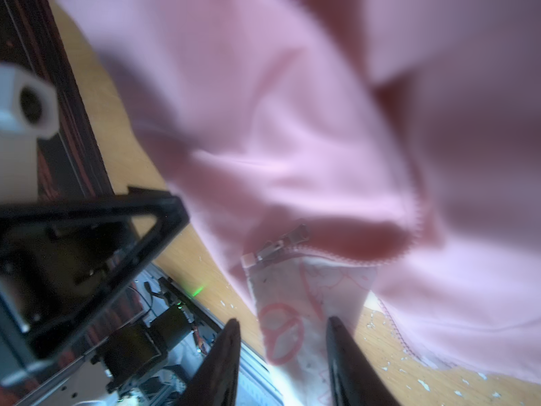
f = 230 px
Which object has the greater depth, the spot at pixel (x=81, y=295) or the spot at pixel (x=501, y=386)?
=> The spot at pixel (x=501, y=386)
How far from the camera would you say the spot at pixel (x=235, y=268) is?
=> 0.150 m
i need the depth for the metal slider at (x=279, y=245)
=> 0.144 m
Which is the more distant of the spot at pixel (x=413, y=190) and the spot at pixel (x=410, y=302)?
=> The spot at pixel (x=410, y=302)
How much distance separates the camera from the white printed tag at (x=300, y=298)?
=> 0.134 m
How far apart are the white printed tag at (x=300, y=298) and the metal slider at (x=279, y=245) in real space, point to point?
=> 0.032 m
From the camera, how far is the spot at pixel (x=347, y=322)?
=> 0.133 m
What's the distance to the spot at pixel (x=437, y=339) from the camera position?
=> 0.137 m
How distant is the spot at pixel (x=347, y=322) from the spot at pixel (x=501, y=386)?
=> 0.117 m
